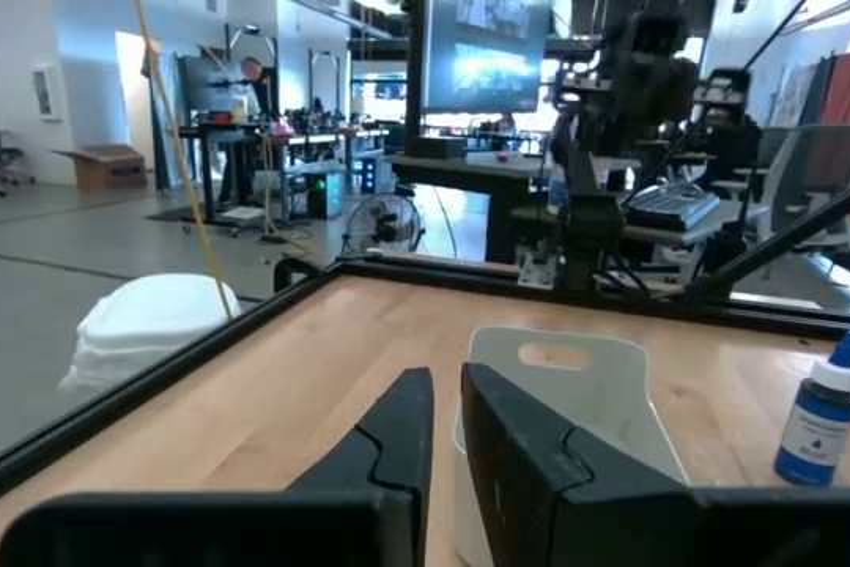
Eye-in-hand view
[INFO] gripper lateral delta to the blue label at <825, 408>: right 29.2 cm
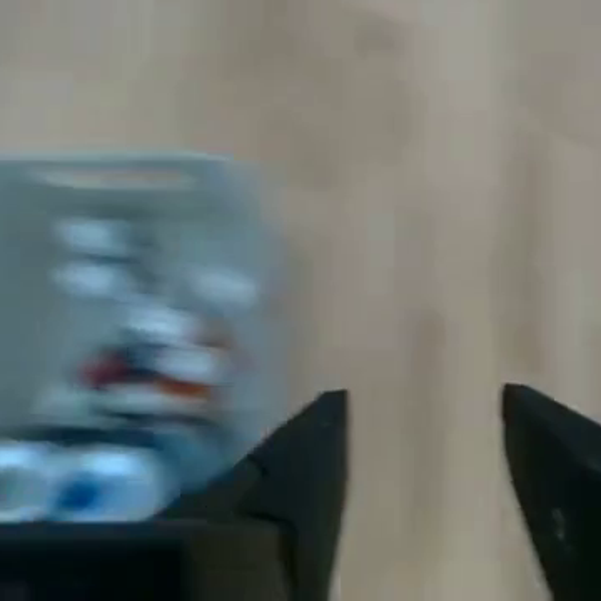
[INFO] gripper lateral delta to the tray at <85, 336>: left 16.5 cm
